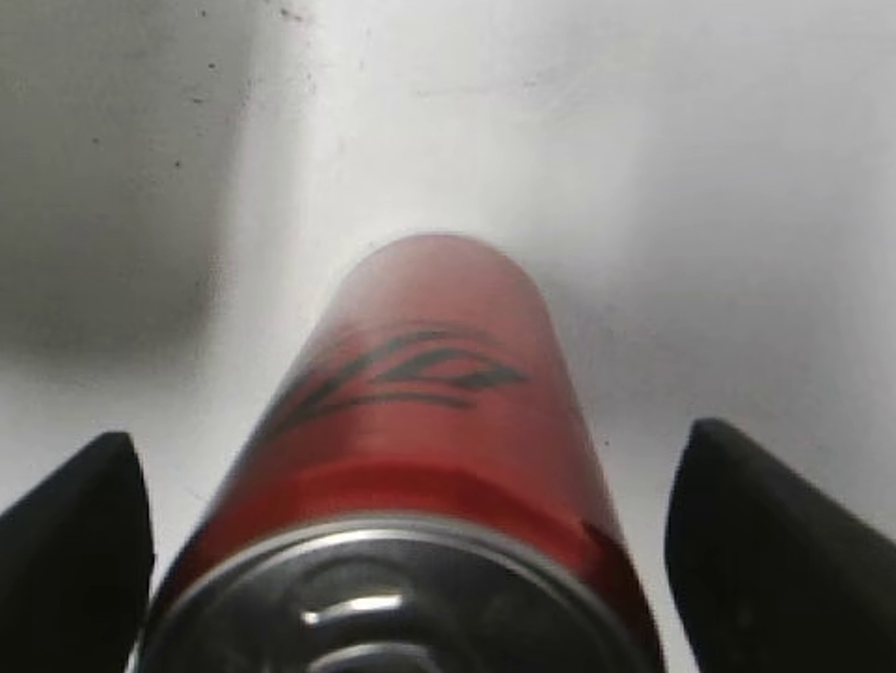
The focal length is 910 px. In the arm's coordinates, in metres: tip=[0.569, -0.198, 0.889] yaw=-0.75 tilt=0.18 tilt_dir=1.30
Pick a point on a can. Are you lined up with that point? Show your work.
Can: pixel (418, 383)
Spot straight below the gripper: (412, 503)
Error right in the picture ~ 0.001 m
Error up in the picture ~ 0.018 m
Picture right, in the arm's axes = (cos(yaw), sin(yaw)) = (cos(-0.75), sin(-0.75)) = (0.732, -0.682)
Picture up, in the arm's axes = (-sin(yaw), cos(yaw)) = (0.682, 0.732)
Move = error right * picture right + error up * picture up = 0.001 * (0.732, -0.682) + 0.018 * (0.682, 0.732) = (0.013, 0.012) m
Target = tip + move = (0.569, -0.198) + (0.013, 0.012) = (0.582, -0.186) m
Distance to move = sqrt(0.013**2 + 0.012**2) = 0.018 m
Lined up (within 0.02 m)? 0.018 < 0.02, so yes
